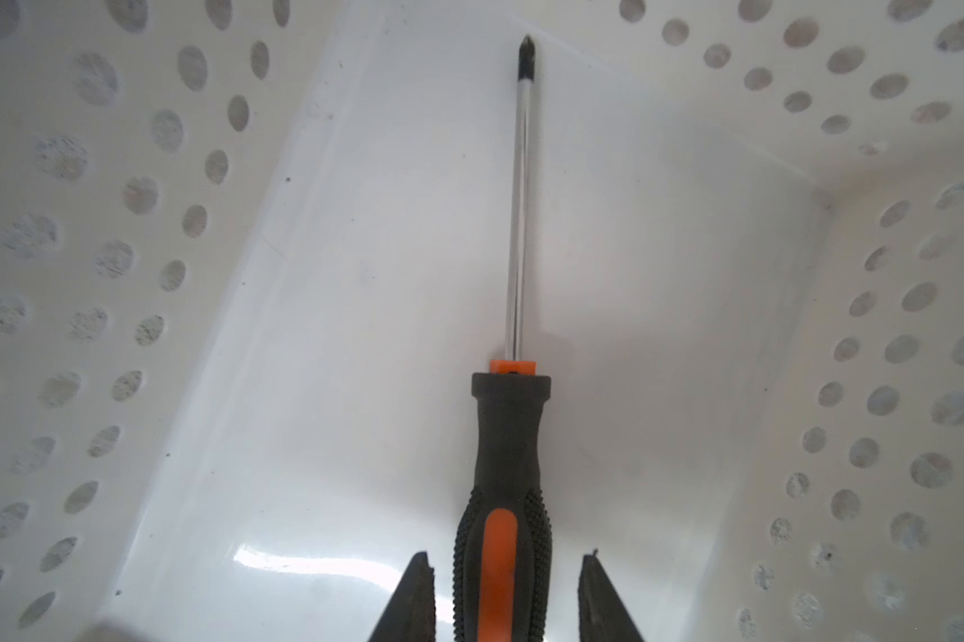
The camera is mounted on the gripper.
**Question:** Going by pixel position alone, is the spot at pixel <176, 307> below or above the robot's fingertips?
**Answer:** above

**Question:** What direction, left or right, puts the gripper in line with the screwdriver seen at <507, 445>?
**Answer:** left

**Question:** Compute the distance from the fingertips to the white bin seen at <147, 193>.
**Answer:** 0.129 m

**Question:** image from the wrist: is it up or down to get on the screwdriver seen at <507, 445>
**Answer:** up

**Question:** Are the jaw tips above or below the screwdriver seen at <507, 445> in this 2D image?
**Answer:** below

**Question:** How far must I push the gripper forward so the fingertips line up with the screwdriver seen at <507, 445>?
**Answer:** 0.025 m

